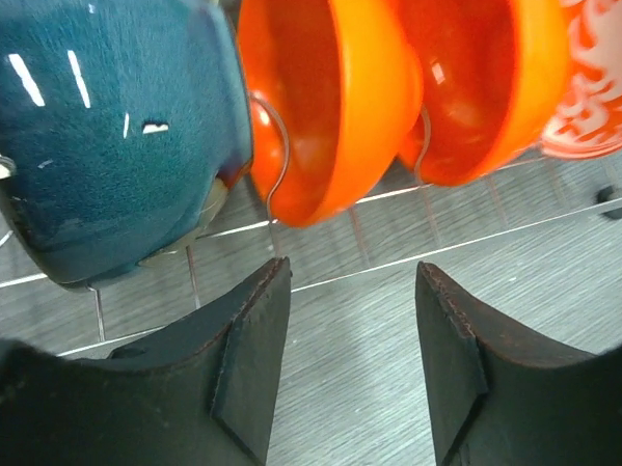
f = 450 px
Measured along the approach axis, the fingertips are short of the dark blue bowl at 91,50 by 2 cm.
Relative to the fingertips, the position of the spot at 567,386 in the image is lower.
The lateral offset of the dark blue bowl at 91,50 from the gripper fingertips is 6 cm left.
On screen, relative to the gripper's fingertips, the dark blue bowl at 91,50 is higher.
